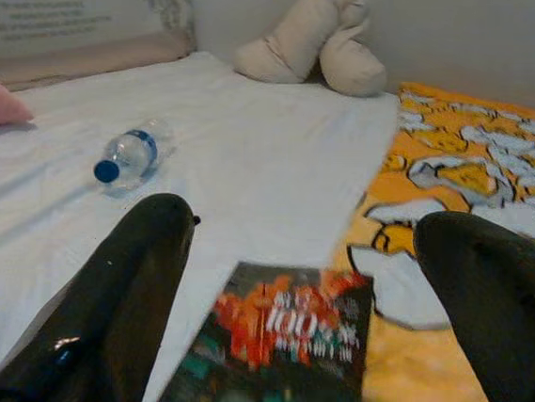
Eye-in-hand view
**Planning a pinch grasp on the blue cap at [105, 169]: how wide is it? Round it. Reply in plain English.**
Edge to edge, the blue cap at [105, 169] spans 3 cm.

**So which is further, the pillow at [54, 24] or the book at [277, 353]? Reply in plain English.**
Ranking the pillow at [54, 24] and the book at [277, 353] by depth, the farther comes out as the pillow.

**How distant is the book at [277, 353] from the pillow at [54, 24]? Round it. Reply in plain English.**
The pillow at [54, 24] and the book at [277, 353] sit about 96 cm from each other.

